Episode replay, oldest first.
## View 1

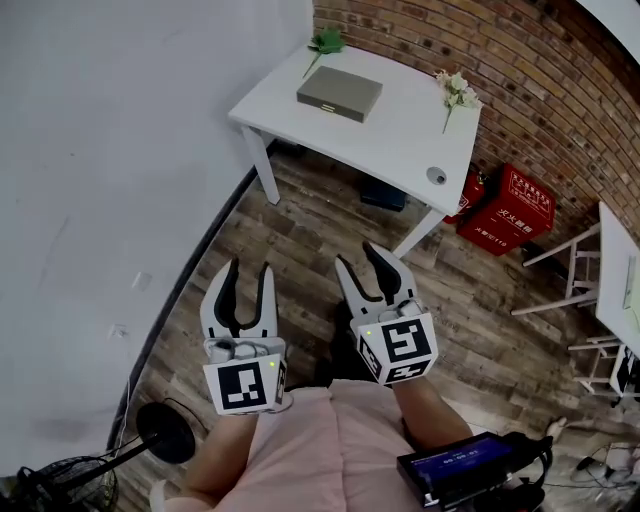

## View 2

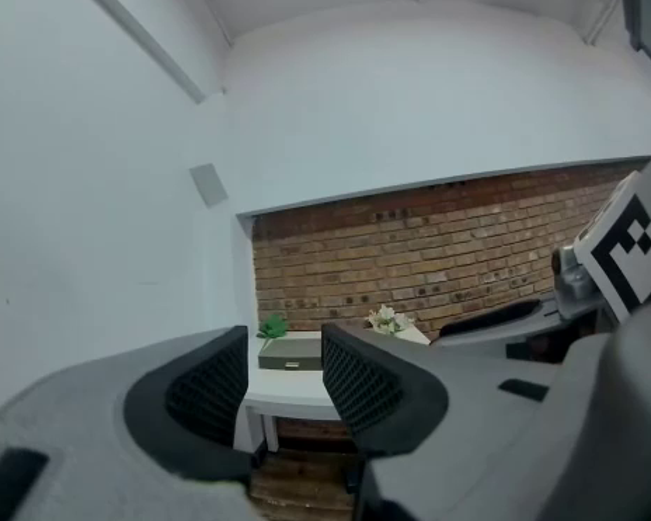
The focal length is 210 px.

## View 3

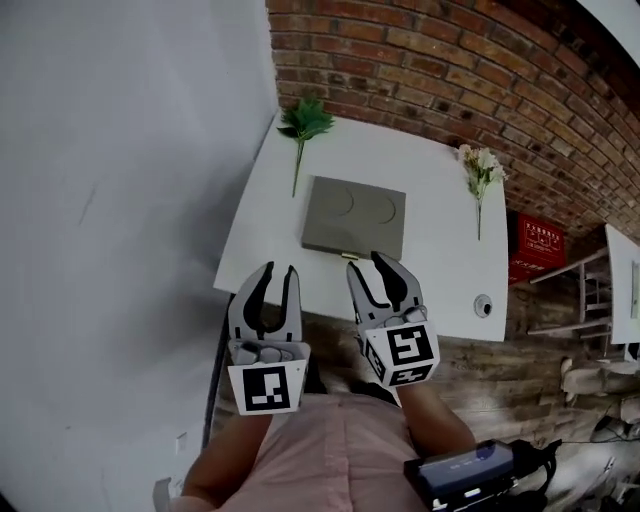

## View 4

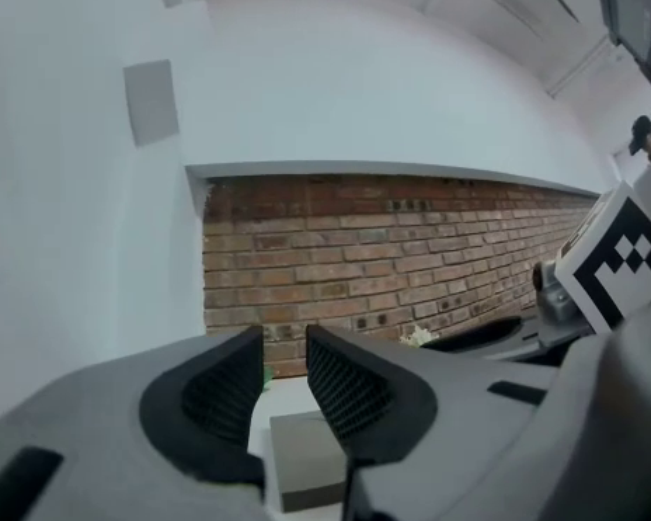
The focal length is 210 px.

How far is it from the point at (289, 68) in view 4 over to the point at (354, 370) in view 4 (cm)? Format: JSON {"answer_cm": 89.2}
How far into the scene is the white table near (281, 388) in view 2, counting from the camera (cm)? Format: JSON {"answer_cm": 56.0}
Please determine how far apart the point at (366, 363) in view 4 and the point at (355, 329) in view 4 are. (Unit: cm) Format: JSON {"answer_cm": 67.4}
